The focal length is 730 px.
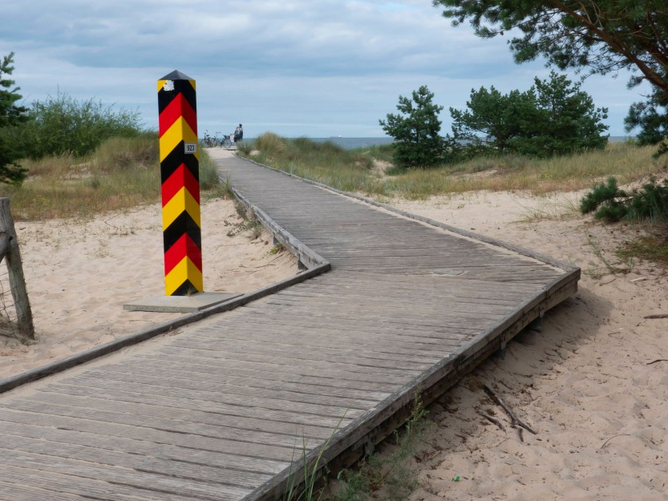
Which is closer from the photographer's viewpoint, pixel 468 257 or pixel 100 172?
pixel 468 257

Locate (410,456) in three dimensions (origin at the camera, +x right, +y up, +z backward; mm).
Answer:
(400, -1064, -3801)

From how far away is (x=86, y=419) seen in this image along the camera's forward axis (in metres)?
3.61

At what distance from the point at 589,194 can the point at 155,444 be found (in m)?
8.16

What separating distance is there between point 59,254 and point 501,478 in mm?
8296

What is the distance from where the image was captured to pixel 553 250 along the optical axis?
899 centimetres

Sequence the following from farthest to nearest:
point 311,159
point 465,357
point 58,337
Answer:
point 311,159 → point 58,337 → point 465,357

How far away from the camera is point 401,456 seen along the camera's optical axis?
366cm

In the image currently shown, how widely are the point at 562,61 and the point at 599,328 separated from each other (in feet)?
12.0

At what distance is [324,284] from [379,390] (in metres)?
2.80

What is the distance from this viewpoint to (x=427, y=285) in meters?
6.50

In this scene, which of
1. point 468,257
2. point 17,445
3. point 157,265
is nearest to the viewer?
point 17,445

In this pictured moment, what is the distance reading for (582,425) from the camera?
4.33m

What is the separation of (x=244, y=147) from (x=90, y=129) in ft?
33.1

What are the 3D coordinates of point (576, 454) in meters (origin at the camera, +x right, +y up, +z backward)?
(1.32, -1.11, -3.95)

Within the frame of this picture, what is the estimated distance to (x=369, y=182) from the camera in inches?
786

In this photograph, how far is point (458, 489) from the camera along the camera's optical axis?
3551mm

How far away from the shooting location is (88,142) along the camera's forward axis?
28.1 m

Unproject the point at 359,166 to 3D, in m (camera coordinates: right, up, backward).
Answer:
(1.13, 3.68, -31.95)

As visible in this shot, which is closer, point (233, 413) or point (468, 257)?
point (233, 413)

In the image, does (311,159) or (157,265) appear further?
(311,159)

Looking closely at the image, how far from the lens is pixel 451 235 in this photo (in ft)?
30.7

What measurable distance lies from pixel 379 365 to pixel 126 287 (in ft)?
15.5
